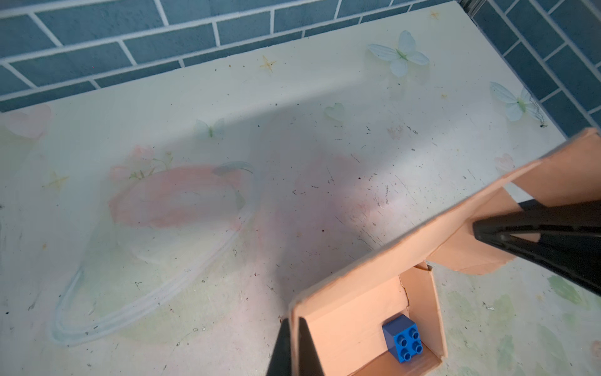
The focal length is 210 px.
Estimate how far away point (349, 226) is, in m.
0.294
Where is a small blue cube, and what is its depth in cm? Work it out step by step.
Location: (401, 334)
Edge pixels: (386, 343), (418, 333)
Size in pixels = √((418 − 386)² + (343 − 333)²) = 34 px
True size ≈ 3.9 cm
Distance from the camera = focal length × true size ÷ size in pixels = 210 × 3.9 ÷ 34 = 24.1 cm
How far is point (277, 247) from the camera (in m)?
0.275
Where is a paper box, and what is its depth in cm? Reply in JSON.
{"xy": [351, 308], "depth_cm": 22.2}
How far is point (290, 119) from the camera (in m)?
0.331
